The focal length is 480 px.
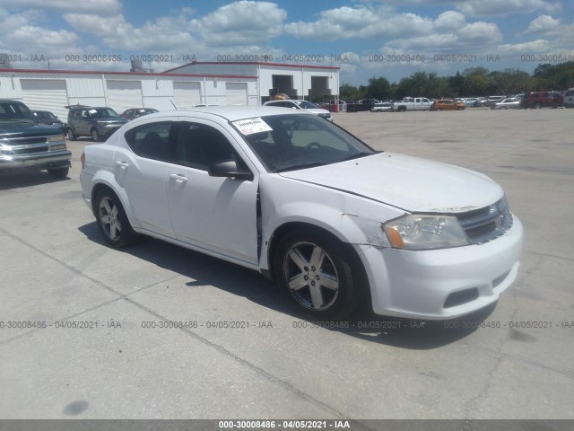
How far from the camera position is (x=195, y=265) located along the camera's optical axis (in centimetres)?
503

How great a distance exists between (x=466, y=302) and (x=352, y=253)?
2.77ft

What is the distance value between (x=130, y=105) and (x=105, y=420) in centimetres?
3748

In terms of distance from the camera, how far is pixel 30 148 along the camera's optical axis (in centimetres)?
980

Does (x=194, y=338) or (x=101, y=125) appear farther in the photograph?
(x=101, y=125)

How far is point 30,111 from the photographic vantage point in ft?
36.3

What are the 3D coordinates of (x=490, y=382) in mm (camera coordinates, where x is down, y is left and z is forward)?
(1034, -1255, 2947)

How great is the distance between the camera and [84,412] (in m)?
2.80

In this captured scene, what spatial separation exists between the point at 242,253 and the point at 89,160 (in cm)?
281

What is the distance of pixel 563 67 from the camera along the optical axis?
260ft

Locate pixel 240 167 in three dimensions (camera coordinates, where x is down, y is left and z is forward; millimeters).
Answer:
(-410, 395, 4074)

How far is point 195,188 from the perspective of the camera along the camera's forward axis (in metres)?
4.38

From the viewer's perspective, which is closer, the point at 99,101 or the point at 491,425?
the point at 491,425

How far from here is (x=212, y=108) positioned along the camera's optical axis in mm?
5023

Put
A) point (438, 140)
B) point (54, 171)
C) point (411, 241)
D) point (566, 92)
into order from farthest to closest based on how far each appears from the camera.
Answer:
point (566, 92) > point (438, 140) > point (54, 171) > point (411, 241)

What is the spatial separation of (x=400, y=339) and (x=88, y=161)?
429 centimetres

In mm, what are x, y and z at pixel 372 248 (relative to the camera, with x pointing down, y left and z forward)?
(222, -581, 3232)

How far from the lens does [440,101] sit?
5412cm

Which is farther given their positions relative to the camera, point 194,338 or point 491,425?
point 194,338

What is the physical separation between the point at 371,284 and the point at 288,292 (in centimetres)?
81

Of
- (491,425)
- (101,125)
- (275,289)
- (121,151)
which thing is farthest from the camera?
(101,125)

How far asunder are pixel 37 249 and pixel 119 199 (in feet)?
4.57

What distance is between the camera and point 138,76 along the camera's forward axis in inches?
1473
